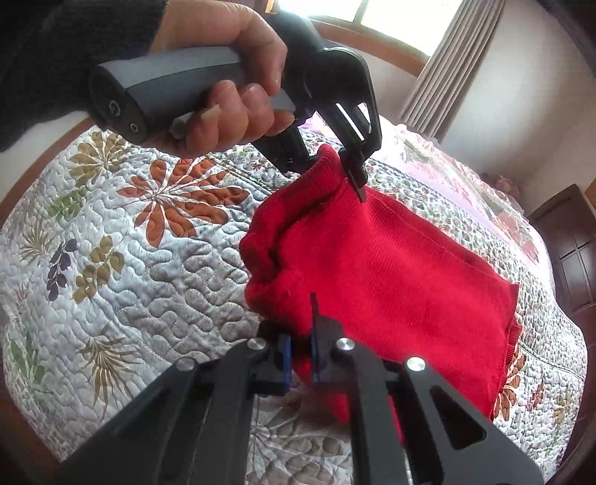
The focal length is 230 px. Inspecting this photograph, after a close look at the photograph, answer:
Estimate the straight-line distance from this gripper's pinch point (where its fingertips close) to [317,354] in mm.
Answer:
52

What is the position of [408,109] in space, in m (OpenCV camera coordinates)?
(0.769, -0.948, 1.267)

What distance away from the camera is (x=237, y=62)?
3.18 inches

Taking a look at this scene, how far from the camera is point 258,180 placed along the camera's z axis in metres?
0.31

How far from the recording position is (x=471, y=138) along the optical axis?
1.23 metres

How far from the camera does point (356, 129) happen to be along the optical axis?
176 millimetres

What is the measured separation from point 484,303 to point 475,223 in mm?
144

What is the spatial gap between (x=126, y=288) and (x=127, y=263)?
0.03 m

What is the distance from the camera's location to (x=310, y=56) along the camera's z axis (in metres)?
0.11

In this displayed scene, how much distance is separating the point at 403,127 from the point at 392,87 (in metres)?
0.55

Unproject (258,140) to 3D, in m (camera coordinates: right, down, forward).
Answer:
(-0.039, -0.100, 0.201)

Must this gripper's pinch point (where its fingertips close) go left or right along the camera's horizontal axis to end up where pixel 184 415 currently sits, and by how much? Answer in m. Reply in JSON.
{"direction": "left", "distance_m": 0.035}

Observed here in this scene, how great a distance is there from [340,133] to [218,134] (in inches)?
4.31

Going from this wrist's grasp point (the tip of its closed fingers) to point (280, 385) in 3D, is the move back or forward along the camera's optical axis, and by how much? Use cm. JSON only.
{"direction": "back", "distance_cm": 6.2}

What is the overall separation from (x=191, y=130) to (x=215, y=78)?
25 mm

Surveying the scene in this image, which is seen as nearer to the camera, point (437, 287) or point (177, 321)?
point (177, 321)

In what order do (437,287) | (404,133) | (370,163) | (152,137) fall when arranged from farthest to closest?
(404,133) > (370,163) > (437,287) > (152,137)

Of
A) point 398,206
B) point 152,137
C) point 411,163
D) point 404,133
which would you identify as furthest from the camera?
point 404,133

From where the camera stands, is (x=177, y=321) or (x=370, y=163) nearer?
(x=177, y=321)

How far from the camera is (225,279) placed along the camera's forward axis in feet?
0.80

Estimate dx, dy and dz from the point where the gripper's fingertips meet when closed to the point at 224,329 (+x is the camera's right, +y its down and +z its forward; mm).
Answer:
(-78, 51, 85)

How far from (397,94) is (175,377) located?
6.092 feet

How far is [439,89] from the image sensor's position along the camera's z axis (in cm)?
105.0

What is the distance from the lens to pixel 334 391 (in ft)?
0.22

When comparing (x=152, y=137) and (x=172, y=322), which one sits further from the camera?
(x=172, y=322)

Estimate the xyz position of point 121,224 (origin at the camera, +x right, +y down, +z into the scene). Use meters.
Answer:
(-0.229, -0.026, 0.227)

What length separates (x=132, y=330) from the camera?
18.2 centimetres
